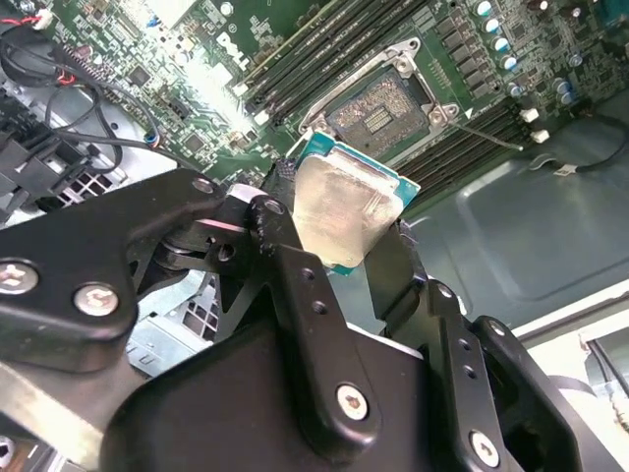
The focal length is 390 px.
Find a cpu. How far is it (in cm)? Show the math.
Position in the image: (340, 211)
Endpoints: (295, 181), (384, 231)
Apparent size = √((384 − 295)² + (231 − 181)²) = 102 px
Physical size ≈ 4.0 cm
Depth = focal length × physical size ÷ apparent size = 390 × 4.0 ÷ 102 = 15.3 cm
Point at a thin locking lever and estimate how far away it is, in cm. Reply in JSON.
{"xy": [488, 135], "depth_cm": 29.2}
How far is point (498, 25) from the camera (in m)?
0.244
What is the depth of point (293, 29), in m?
0.255
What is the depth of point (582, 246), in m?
0.221
